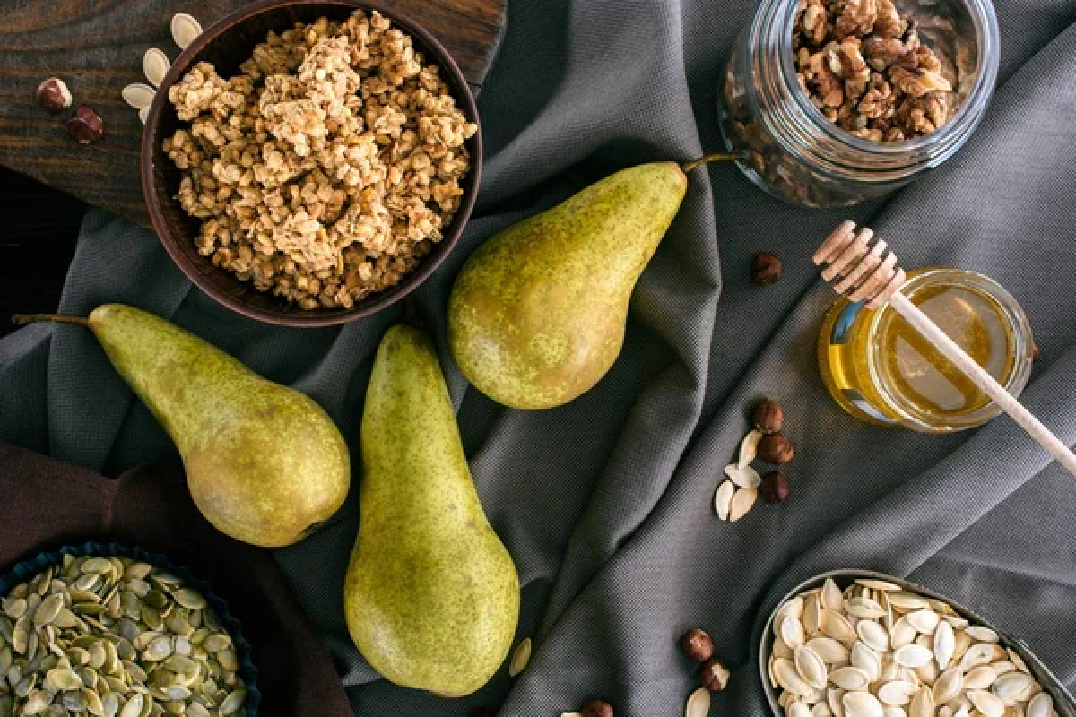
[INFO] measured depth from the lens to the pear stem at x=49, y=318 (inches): 22.8
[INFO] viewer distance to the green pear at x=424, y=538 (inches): 22.4
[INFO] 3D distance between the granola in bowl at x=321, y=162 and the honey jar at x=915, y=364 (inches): 8.9
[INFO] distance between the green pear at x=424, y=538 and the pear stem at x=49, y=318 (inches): 6.0
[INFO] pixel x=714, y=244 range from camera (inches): 23.8
